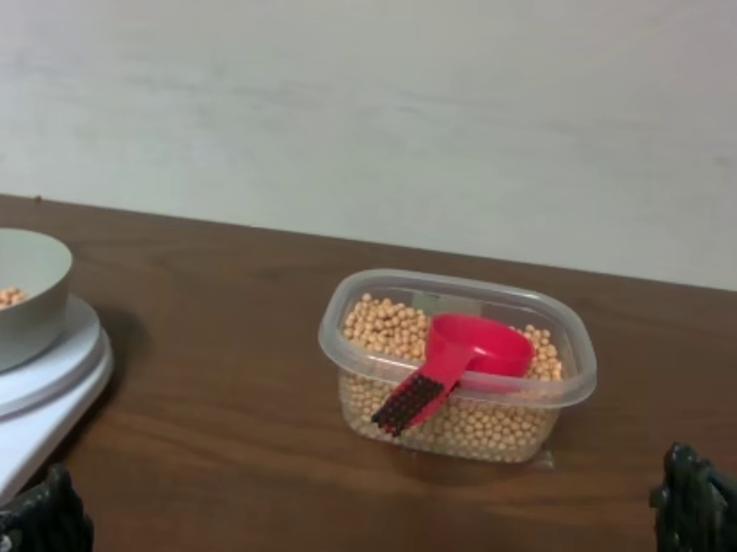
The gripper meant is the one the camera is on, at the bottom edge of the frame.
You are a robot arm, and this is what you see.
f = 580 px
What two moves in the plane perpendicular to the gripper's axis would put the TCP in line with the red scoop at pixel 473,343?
0.067 m right / 0.086 m down
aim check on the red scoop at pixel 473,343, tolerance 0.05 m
No
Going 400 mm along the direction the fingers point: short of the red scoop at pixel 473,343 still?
No
